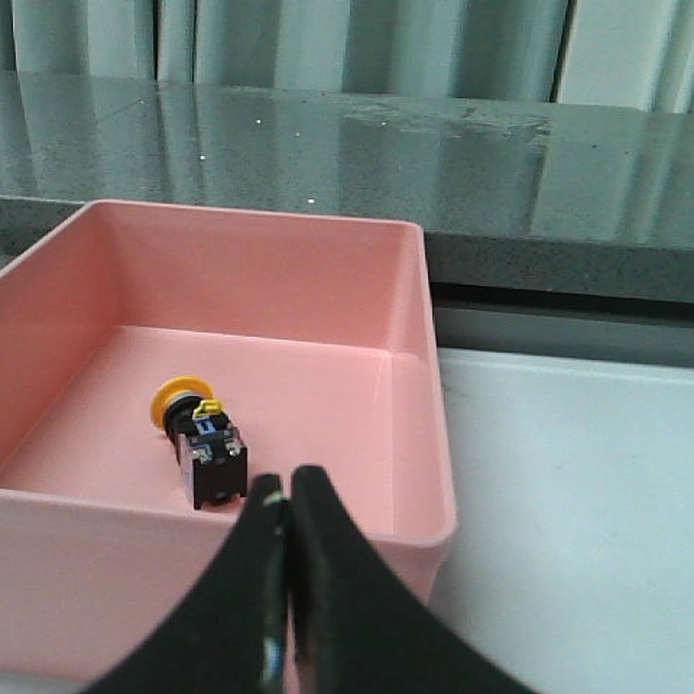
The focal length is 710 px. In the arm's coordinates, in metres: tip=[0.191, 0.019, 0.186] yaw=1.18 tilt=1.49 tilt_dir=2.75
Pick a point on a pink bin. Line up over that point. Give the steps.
Pink bin: pixel (13, 528)
Where the gripper would land: below the image
Error right in the image ≈ -0.090 m
Error up in the image ≈ 0.098 m
Image right, in the arm's axes = (cos(yaw), sin(yaw)) = (cos(1.18), sin(1.18)) = (0.381, 0.925)
Image up, in the arm's axes = (-sin(yaw), cos(yaw)) = (-0.925, 0.381)
Move = error right · image right + error up · image up = -0.090 · (0.381, 0.925) + 0.098 · (-0.925, 0.381) = (-0.125, -0.046) m
New position = tip + move = (0.191, 0.019) + (-0.125, -0.046) = (0.066, -0.027) m
Distance to move = √((-0.125)² + (-0.046)²) = 0.133 m
Lined up before moving (within 0.02 m)? 0.133 ≥ 0.02, so no
